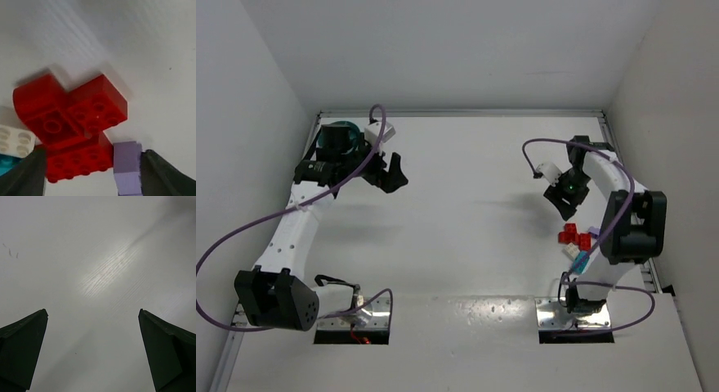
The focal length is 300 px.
Which of the two, the table at (192, 14) or the surface at (179, 100), is further from the camera?
1) the table at (192, 14)
2) the surface at (179, 100)
2
Tell me which of the surface at (47, 40) and the surface at (19, 158) is more distant from the lens.
1) the surface at (47, 40)
2) the surface at (19, 158)
2
I'd like the distance from the camera to the surface at (77, 150).
1) 9.2 inches
2) 20.2 inches
1
Range to the surface at (58, 61)?
1) 8.0 inches
2) 11.6 inches
3) 5.5 inches
1
Depth estimate for the surface at (164, 9), please.
1) 11.6 inches
2) 6.9 inches
2
Give the 3D distance separating the table at (192, 14) and the surface at (164, 9).
0.7 inches
